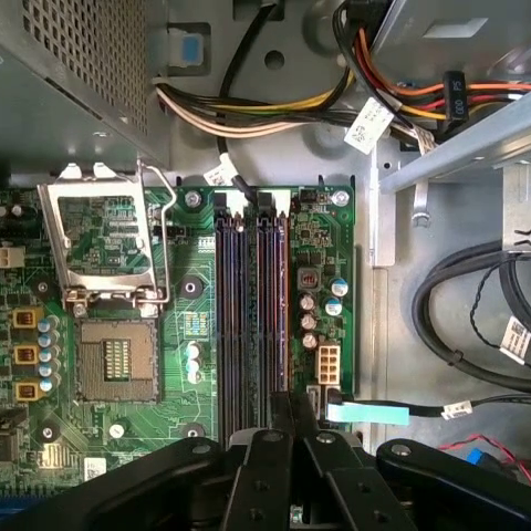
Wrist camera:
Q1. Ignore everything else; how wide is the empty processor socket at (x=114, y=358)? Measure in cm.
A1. 4.0 centimeters

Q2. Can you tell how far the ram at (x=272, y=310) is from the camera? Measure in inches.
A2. 8.3 inches

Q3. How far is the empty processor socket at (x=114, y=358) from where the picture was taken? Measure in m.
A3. 0.219 meters

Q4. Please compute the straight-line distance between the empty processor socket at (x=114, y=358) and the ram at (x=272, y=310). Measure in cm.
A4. 8.4 centimeters

